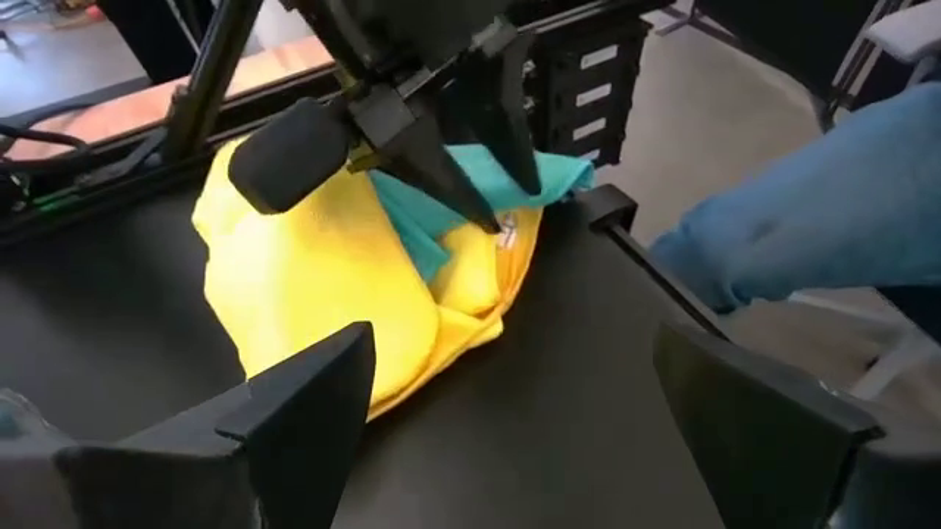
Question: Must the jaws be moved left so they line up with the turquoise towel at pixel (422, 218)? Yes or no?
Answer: yes

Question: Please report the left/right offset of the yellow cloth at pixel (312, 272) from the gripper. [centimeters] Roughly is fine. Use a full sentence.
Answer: Lining my fingers up with the yellow cloth takes a sideways move of 9 cm left.

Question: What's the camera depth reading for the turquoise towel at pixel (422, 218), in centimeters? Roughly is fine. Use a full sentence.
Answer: The turquoise towel at pixel (422, 218) is at a depth of 27 cm.

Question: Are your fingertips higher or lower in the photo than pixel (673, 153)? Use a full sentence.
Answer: The fingertips are lower in the photo.

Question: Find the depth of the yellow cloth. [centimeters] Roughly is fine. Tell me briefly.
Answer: The yellow cloth sits 25 cm from the camera.

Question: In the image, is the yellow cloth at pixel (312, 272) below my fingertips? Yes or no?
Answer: No.

